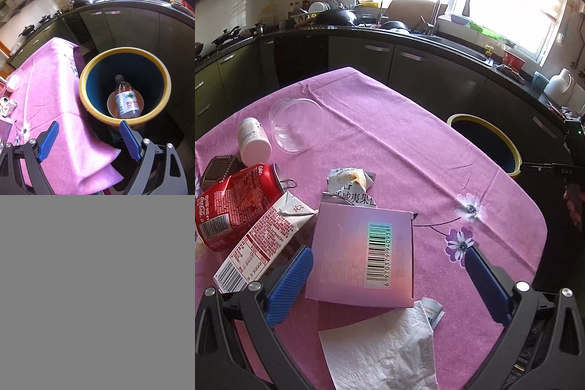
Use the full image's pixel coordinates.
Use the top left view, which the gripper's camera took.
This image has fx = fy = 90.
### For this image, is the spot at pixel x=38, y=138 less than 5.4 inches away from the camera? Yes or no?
yes

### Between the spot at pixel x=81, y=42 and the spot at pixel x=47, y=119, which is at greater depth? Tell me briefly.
The spot at pixel x=81, y=42 is further.

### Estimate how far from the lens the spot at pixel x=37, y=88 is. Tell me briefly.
The spot at pixel x=37, y=88 sits about 8.8 inches away.

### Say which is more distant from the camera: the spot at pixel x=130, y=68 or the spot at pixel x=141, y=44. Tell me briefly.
The spot at pixel x=141, y=44 is the more distant one.

